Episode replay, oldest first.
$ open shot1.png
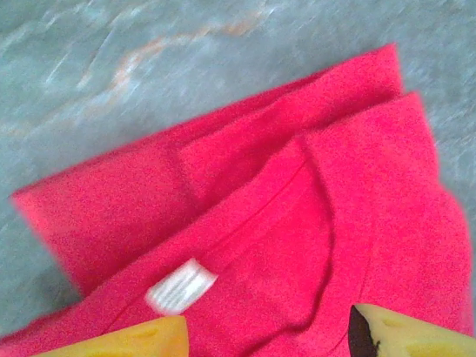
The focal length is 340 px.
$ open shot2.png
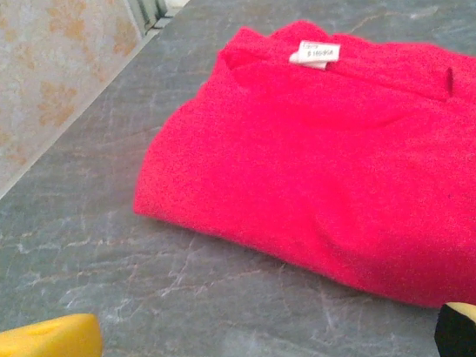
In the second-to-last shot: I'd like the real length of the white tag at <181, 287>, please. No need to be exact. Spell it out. twenty-eight millimetres
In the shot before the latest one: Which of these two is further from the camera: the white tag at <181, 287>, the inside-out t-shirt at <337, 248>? the inside-out t-shirt
